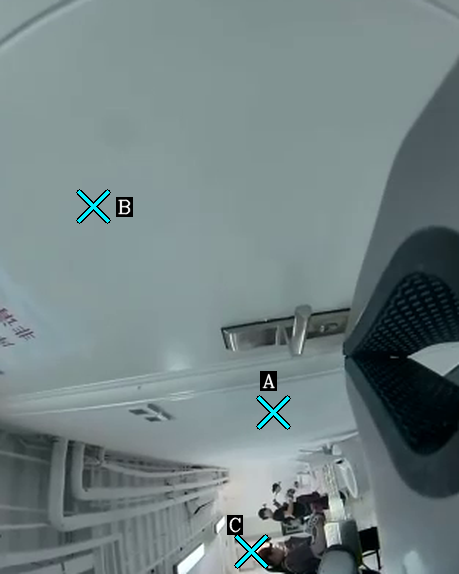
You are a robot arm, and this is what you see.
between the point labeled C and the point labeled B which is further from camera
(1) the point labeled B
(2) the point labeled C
2
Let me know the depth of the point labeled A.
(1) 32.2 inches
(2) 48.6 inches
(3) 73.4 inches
1
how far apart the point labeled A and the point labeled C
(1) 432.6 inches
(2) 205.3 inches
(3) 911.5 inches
2
